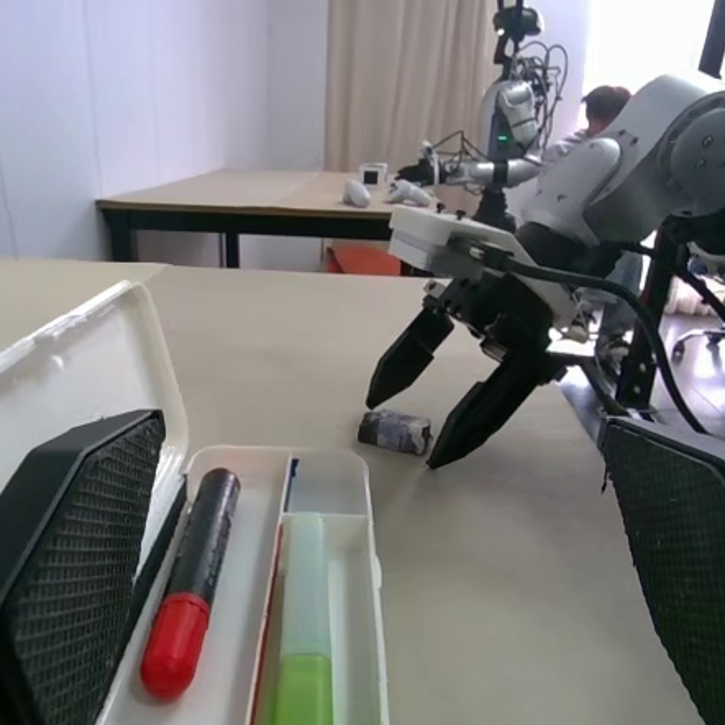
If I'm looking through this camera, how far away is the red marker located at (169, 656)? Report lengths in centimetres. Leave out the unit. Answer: 21.1
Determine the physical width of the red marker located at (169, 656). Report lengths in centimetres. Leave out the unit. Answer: 1.7
